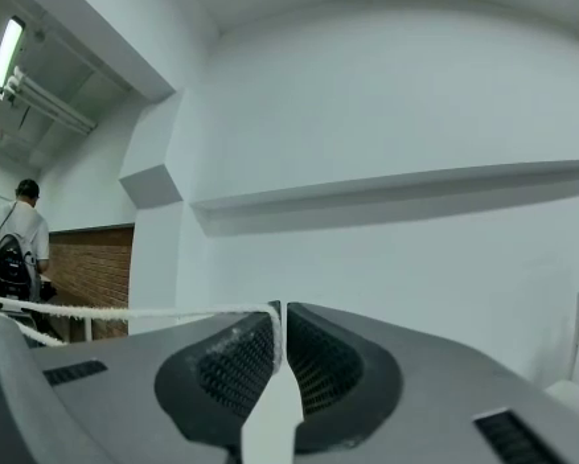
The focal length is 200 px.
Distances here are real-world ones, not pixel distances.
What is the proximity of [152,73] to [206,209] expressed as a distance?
858mm

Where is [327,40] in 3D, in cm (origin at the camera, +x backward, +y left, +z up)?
(-93.6, -26.3, 122.4)

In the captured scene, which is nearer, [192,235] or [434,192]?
[434,192]

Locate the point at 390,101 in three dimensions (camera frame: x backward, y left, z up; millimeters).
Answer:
(-778, -496, 609)

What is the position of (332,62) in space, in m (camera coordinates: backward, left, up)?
(-0.896, -0.261, 0.960)

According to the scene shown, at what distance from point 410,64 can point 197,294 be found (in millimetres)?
1688

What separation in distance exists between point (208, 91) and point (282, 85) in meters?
0.565

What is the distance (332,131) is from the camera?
32.68 inches

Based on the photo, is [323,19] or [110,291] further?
[110,291]

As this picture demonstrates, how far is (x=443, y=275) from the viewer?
0.761 m

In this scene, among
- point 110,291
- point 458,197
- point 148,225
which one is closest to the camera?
point 458,197

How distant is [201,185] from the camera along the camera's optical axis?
96.7 cm

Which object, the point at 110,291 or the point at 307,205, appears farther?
the point at 110,291

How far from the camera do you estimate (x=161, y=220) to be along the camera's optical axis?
953 millimetres

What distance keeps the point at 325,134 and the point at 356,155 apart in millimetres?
178

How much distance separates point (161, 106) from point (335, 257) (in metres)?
1.298

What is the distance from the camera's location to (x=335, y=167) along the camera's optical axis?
80.3 centimetres

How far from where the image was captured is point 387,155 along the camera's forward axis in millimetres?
751

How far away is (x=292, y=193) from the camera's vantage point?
2.977 feet

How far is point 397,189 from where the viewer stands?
86.5 centimetres

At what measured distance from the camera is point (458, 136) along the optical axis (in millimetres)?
676

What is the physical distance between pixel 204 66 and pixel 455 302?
2132 millimetres

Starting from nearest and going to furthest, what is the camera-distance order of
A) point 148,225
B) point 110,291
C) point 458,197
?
1. point 458,197
2. point 148,225
3. point 110,291
